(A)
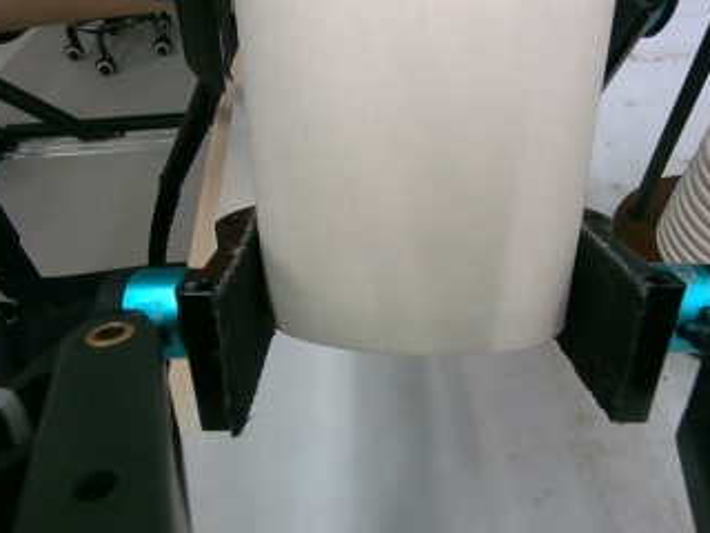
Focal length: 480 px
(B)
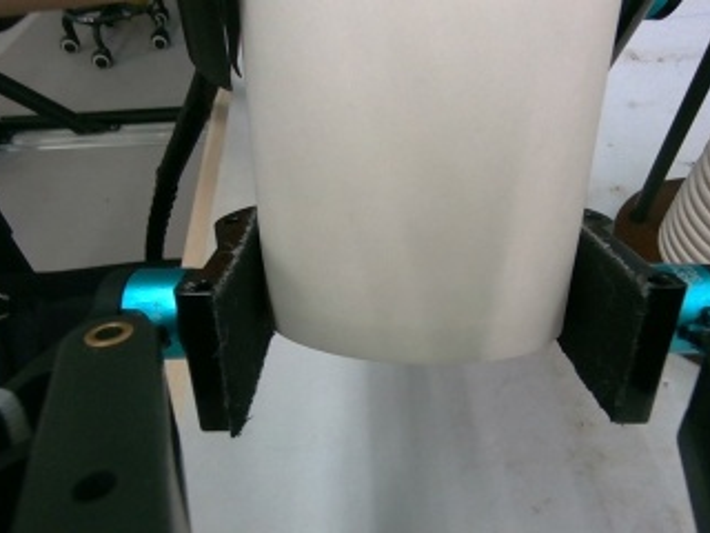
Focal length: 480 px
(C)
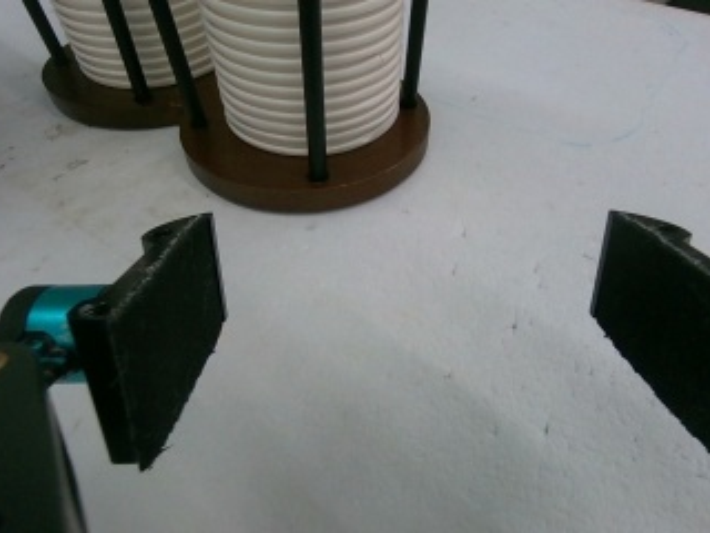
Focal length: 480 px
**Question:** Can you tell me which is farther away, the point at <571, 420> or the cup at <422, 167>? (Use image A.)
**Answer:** the point at <571, 420>

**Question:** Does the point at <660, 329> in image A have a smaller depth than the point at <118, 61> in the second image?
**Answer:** yes

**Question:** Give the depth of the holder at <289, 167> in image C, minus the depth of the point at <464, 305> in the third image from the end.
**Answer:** 4.3 inches

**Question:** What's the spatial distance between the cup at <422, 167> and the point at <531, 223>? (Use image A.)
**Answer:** 0.8 inches

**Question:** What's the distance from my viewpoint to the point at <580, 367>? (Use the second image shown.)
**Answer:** 3.6 inches

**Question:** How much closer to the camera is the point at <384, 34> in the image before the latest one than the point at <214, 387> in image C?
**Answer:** 2.8 inches

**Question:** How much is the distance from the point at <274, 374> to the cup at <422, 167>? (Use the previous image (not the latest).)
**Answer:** 5.5 inches

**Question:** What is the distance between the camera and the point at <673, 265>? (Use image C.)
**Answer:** 3.1 inches

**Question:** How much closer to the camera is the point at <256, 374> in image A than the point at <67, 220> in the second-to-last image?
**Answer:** 43.6 inches

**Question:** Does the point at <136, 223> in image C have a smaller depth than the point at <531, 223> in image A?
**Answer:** no

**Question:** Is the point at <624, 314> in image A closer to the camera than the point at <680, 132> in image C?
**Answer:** yes

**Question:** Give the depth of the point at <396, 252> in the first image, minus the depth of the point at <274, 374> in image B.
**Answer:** -4.6 inches

